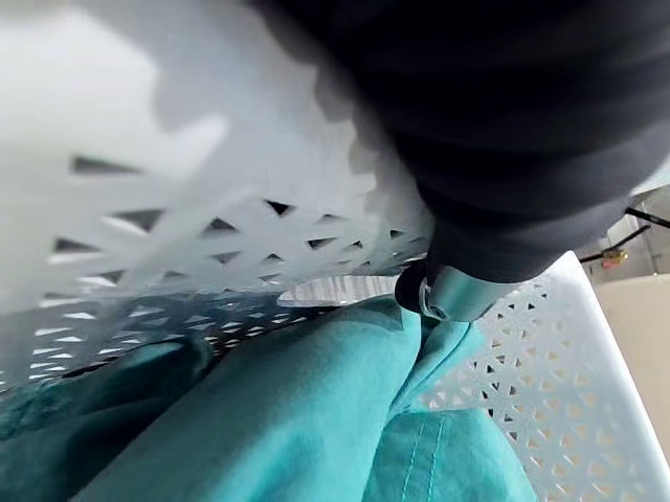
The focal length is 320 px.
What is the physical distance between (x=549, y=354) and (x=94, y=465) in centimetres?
21.6

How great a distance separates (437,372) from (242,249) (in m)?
0.106

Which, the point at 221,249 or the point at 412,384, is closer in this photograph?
the point at 221,249

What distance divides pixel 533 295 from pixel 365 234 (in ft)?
0.514

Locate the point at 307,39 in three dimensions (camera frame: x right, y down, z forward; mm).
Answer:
(-4, -28, 40)

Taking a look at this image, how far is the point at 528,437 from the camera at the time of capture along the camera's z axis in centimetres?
17.5

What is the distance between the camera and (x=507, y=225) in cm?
6.2

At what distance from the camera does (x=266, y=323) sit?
12.1 centimetres

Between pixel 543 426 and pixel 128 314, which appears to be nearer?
pixel 128 314

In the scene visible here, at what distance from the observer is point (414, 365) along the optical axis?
0.134 m

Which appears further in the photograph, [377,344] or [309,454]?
[377,344]

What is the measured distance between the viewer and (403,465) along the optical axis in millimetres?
120

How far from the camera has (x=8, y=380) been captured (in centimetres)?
9.7

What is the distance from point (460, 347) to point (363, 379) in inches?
2.31

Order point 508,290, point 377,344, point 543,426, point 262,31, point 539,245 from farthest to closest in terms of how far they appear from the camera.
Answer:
point 543,426 > point 377,344 > point 508,290 > point 539,245 > point 262,31

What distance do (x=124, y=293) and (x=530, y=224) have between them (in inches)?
3.39

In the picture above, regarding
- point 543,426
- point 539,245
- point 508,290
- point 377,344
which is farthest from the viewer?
point 543,426

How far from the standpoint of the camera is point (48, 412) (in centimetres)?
11.6

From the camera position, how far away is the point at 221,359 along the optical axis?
121 millimetres

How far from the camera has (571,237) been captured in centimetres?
6.3

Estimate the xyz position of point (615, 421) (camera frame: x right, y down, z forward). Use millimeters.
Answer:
(138, 81, 159)

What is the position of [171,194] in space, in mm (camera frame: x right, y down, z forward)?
(-26, -10, 48)

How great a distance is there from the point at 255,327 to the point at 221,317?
0.020 meters
